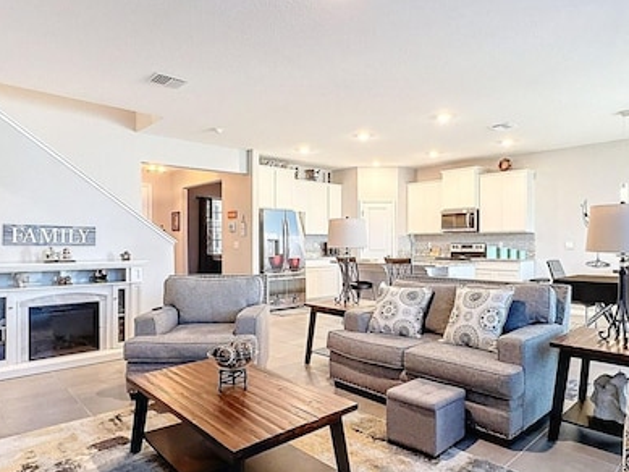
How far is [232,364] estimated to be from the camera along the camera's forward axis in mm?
2474

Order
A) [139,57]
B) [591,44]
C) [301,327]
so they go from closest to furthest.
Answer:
[591,44] < [139,57] < [301,327]

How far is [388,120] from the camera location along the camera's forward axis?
17.9 ft

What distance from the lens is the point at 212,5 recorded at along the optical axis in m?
2.90

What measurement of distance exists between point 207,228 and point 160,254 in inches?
131

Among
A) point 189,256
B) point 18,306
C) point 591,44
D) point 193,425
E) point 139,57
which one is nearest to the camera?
point 193,425

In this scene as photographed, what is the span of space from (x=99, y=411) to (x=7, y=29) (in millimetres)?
2715

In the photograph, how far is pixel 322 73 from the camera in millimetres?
3973

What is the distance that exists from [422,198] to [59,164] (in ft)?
19.8

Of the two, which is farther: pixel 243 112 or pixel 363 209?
pixel 363 209

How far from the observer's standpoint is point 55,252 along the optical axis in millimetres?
4831

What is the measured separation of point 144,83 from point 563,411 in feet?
14.4

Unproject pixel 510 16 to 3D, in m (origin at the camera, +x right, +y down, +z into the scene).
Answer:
(1.27, -1.41, 2.85)

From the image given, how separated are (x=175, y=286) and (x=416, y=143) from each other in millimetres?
4090

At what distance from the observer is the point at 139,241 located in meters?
5.39

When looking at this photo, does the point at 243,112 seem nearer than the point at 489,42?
No

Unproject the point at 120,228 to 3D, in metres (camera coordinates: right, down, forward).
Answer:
(-2.11, -0.08, 5.27)

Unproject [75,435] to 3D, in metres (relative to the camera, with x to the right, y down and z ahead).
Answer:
(-1.47, 1.24, 2.98)

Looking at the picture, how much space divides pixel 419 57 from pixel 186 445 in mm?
3127

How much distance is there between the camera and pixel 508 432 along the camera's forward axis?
256cm

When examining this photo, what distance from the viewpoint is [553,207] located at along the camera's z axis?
716 cm

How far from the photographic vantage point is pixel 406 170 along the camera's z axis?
9119 millimetres
